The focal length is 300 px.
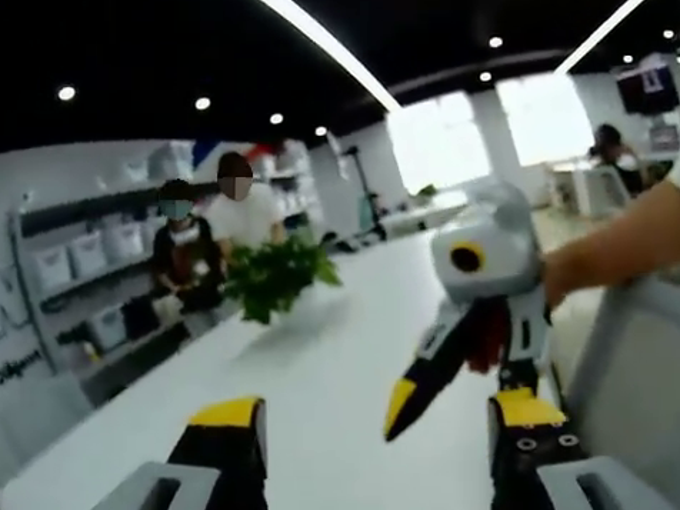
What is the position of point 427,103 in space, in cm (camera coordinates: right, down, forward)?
(147.7, -265.7, 468.7)

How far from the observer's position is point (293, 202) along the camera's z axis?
4.33 metres

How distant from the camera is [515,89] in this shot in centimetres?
404.0

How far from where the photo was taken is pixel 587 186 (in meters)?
2.85

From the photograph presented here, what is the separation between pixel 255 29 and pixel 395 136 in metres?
3.29

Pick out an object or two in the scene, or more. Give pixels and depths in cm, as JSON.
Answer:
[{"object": "table", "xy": [333, 380], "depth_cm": 56.4}]

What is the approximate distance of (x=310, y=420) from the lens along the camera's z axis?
0.46 m

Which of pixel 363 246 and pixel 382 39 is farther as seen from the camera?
pixel 382 39

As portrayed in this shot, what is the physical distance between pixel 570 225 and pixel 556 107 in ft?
7.89

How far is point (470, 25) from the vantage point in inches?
112.39

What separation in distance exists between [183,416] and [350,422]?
419mm

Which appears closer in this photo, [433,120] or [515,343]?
[515,343]

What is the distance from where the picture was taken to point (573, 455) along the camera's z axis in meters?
0.05

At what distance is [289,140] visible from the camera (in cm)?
456.2

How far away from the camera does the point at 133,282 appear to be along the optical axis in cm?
223.6

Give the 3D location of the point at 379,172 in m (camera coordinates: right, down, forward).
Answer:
(0.685, -1.482, 5.268)

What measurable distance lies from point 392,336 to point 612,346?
19.16 inches

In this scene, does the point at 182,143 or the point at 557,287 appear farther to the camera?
the point at 182,143
